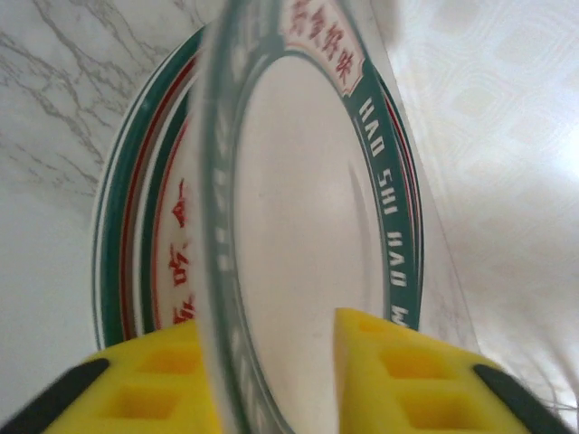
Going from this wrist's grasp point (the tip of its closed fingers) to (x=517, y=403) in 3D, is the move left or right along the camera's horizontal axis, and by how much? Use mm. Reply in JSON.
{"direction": "right", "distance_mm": 35}

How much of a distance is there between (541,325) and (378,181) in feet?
1.092

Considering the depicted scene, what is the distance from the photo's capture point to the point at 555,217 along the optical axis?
300 millimetres

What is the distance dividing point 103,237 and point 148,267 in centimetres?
1.1

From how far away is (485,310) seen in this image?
1.383 feet

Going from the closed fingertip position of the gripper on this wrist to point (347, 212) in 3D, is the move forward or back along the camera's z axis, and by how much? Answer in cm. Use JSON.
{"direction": "forward", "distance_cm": 10.2}

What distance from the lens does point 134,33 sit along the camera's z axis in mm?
117

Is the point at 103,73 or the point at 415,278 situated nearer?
the point at 103,73

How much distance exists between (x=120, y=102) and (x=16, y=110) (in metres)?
0.029

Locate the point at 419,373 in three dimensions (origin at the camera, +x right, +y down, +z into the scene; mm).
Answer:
(27, 32, 71)

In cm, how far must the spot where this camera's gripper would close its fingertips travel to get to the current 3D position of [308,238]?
8.1

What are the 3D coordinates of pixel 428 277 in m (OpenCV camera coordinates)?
(0.131, 0.058, 0.330)

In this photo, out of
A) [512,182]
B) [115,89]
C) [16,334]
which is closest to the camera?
[16,334]

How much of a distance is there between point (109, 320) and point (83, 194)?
4.4 centimetres

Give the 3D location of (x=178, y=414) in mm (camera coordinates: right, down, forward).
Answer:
(-16, 29, 52)

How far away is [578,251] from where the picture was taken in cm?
31.2

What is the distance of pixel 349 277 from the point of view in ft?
0.641

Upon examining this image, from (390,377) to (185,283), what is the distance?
1.98 inches

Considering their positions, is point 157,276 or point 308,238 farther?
point 308,238

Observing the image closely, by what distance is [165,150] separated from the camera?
0.282 feet

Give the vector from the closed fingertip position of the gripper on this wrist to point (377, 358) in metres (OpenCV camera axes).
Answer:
(0.016, -0.002, -0.028)

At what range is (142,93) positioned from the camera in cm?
8.8

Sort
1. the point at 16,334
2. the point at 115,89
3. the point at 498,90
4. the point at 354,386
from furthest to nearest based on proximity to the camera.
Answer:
the point at 498,90 → the point at 115,89 → the point at 16,334 → the point at 354,386

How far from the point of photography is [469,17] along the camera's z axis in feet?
0.771

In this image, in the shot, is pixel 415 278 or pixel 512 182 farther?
pixel 512 182

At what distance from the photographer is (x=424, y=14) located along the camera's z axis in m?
0.245

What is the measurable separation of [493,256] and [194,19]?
0.354 meters
